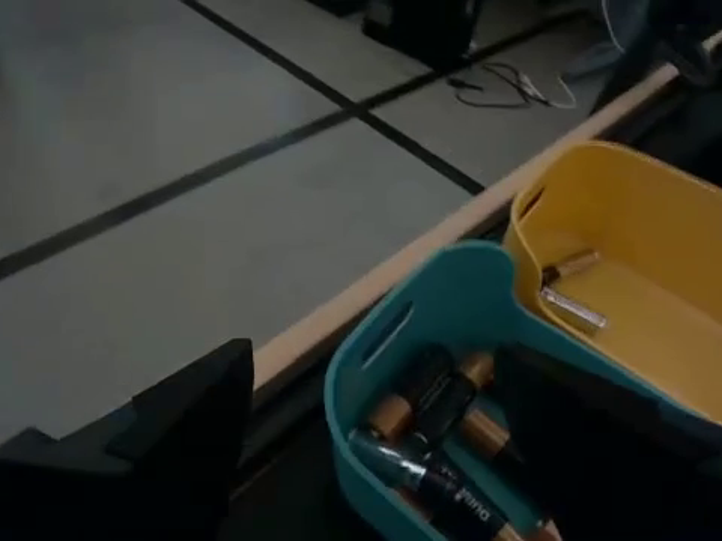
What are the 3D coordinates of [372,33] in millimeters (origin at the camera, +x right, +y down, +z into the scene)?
(49, -1117, 2305)

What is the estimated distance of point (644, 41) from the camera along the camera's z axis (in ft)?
1.436

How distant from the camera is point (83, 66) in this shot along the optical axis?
71.54 inches

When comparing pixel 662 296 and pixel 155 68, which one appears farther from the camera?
pixel 155 68

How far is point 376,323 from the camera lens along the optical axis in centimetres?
16.6

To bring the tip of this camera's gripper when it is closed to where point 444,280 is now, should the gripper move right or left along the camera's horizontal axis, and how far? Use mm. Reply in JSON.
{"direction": "right", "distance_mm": 28}

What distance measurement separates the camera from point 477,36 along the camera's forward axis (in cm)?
238.9

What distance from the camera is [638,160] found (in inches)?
9.30

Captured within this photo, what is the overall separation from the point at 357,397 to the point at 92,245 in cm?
128.9

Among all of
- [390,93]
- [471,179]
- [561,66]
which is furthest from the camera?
[561,66]

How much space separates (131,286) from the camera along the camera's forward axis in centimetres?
117.9

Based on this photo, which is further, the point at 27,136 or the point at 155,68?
the point at 155,68

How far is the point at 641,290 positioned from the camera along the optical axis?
9.98 inches

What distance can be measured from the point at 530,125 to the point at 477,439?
6.371ft

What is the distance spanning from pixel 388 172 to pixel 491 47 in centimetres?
115.0

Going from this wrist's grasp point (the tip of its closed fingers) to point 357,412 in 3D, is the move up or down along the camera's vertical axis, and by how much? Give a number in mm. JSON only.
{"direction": "down", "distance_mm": 34}

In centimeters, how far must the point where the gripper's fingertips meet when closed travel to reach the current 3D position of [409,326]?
7.9

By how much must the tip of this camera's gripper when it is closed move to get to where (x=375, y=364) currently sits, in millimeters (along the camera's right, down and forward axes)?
(2, 15, 71)

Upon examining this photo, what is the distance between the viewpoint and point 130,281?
1189 millimetres

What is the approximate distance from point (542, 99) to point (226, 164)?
1.341m

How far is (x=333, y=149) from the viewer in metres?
1.660

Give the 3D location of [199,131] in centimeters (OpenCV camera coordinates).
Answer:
(-55.8, -47.9, 164.2)

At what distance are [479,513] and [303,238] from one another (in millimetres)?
1226

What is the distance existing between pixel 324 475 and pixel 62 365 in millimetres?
1054

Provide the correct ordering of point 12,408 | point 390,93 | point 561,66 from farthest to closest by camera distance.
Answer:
point 561,66 → point 390,93 → point 12,408

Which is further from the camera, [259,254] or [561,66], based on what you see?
[561,66]

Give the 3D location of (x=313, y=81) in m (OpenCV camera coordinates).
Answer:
(-0.193, -0.756, 1.945)
